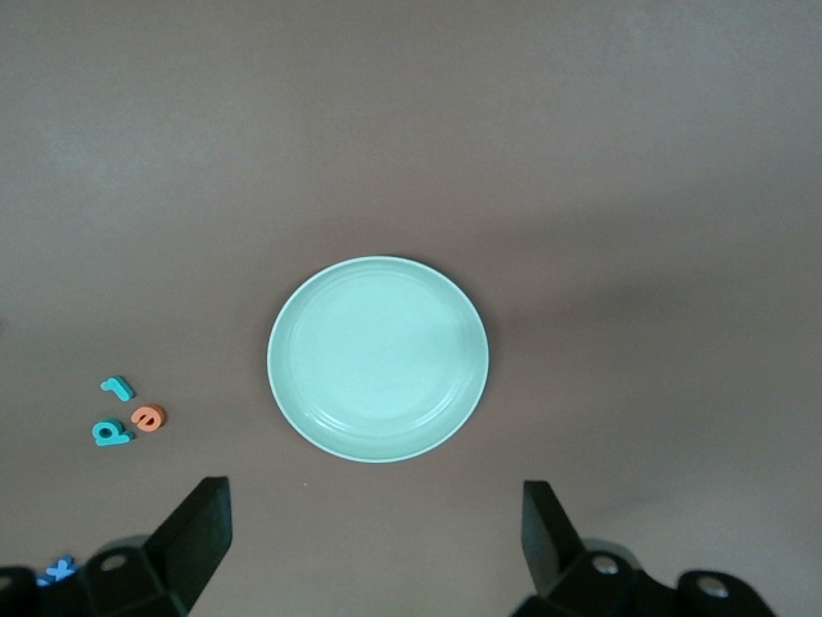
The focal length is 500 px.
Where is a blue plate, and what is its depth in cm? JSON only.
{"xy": [378, 346], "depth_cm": 46.7}
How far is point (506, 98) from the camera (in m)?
0.418
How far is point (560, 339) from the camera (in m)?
0.480
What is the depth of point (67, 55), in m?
0.388
